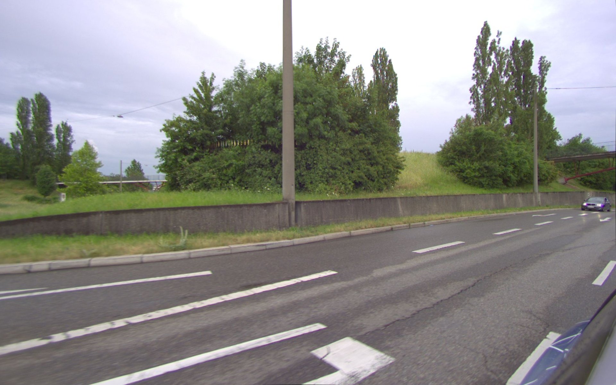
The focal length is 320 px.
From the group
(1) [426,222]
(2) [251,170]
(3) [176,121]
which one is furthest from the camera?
(3) [176,121]

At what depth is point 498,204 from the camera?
24.6 meters

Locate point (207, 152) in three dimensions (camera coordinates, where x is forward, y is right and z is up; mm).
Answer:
(18922, -5750, 2100)

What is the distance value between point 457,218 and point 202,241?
45.0ft

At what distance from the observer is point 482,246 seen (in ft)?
29.6

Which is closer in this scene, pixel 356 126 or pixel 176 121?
pixel 356 126

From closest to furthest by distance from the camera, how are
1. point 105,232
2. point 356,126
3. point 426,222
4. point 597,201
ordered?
point 105,232, point 426,222, point 356,126, point 597,201

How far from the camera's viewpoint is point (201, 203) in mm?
10182

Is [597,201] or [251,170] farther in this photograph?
[597,201]

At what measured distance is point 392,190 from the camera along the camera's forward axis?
1803 cm

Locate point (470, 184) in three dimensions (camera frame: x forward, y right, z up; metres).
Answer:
(25.76, 13.47, 0.29)

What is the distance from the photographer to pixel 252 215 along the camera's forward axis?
1029cm

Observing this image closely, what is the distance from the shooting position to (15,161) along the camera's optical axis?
75558 mm

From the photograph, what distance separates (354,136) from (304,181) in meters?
4.68

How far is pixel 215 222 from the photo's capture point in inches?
383

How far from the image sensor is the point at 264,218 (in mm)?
10535

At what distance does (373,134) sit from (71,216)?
1465 cm

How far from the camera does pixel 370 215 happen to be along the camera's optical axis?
1436 cm

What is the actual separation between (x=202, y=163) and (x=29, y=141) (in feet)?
284

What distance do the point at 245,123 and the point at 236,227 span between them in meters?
7.25

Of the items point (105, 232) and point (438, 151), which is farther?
point (438, 151)

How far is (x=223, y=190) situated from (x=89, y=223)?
18.5ft

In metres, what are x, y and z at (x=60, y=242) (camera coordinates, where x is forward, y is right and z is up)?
(8.02, -6.13, -1.29)
